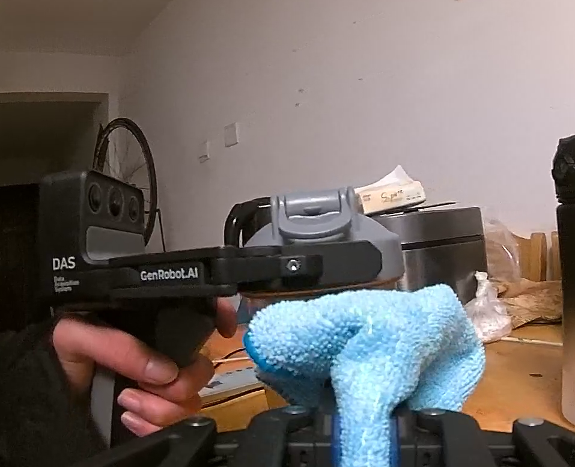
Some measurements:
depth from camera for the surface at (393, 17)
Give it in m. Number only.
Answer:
1.21
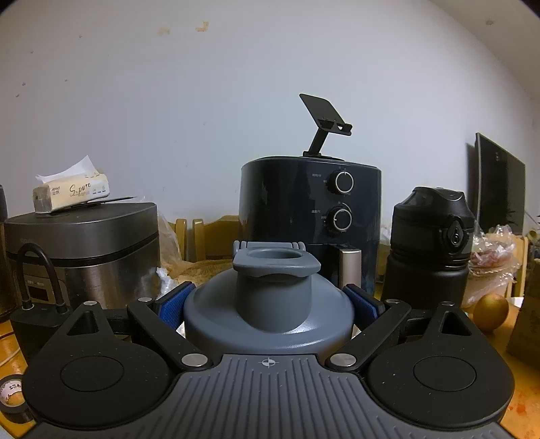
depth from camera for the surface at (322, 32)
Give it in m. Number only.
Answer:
0.75
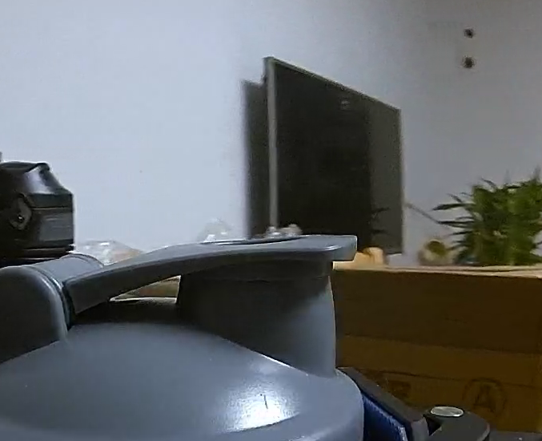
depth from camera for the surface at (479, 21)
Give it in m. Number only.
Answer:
3.21
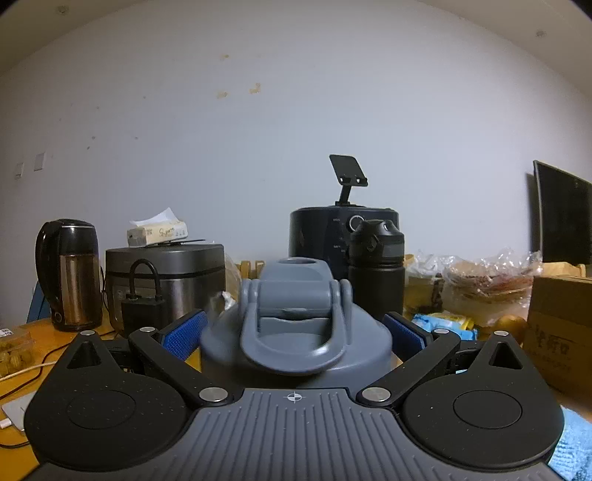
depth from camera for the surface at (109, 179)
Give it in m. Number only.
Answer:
0.97
